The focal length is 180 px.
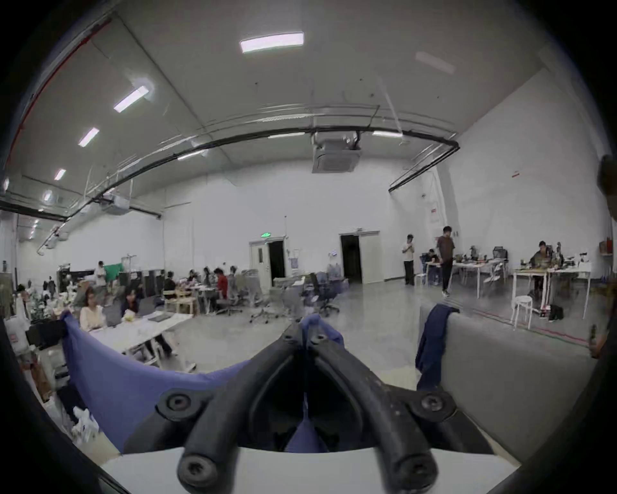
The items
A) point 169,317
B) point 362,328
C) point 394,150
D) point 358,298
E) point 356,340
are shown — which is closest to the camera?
point 169,317

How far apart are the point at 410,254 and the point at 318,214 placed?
12.319ft

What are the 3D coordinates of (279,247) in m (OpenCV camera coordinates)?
(-1.132, 0.001, 6.959)

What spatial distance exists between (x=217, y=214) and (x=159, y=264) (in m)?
3.899

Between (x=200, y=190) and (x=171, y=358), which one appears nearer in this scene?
(x=171, y=358)

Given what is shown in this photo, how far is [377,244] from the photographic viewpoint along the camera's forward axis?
7.004 m

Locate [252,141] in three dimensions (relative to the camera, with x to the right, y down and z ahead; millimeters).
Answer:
(-1929, -3617, 5342)

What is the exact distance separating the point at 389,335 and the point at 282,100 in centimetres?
563.9

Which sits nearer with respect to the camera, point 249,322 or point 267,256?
point 249,322

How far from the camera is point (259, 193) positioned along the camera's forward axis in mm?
7042

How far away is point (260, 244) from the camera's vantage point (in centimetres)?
696.9

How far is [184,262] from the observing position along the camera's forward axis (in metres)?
6.820

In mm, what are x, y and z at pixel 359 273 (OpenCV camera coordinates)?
(1987, 1029, 6987)

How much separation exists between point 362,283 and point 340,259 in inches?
53.79

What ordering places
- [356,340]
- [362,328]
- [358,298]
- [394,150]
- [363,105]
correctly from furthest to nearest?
[394,150] → [358,298] → [363,105] → [362,328] → [356,340]

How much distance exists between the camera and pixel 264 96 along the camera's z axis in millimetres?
3413

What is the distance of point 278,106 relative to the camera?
3795mm

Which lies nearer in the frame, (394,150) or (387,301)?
(387,301)

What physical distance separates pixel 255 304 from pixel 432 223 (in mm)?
7448

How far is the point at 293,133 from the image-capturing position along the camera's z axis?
3015 mm

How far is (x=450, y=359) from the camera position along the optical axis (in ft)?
2.174

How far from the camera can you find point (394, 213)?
7031 mm

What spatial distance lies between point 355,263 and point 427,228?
372.7 cm
